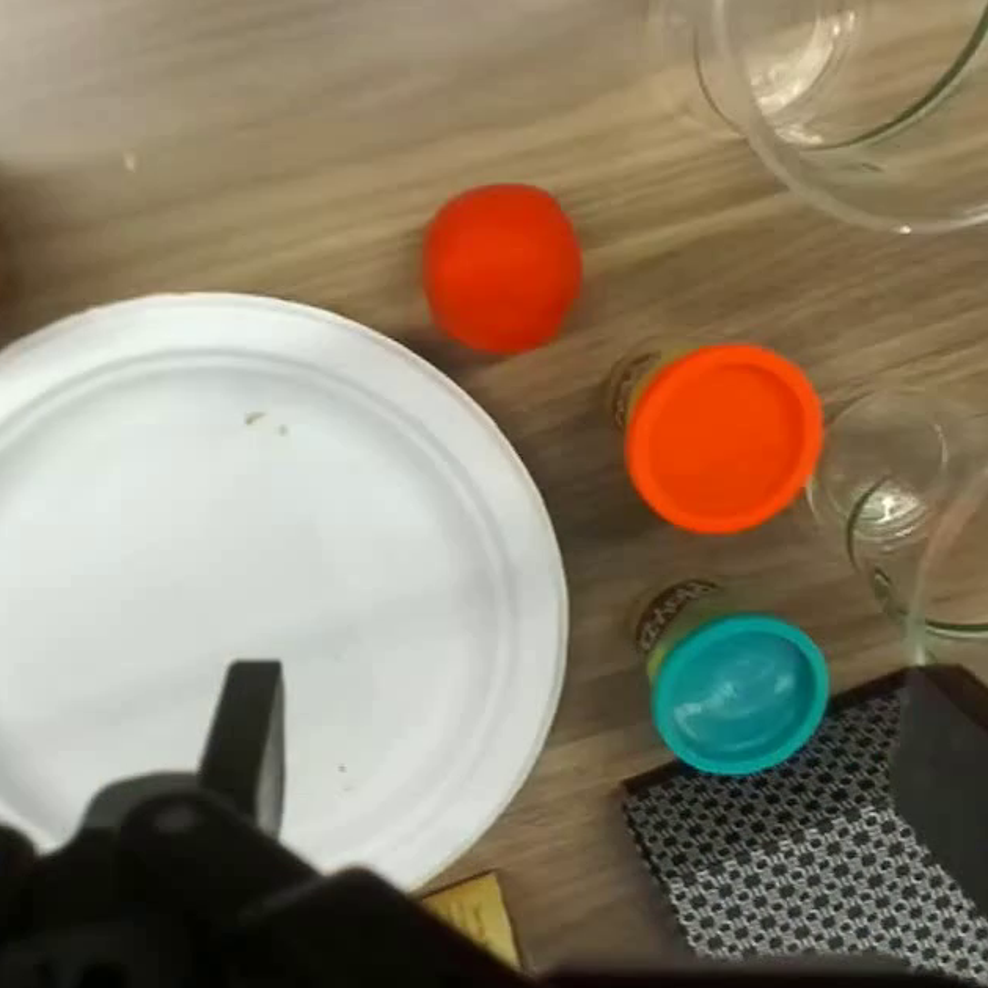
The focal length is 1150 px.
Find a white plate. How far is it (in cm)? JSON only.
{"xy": [201, 487], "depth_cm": 35.3}
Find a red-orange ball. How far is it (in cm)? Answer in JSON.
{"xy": [501, 252], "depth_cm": 29.6}
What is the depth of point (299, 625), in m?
0.372
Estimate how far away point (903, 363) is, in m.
0.357
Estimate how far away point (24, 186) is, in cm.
32.2
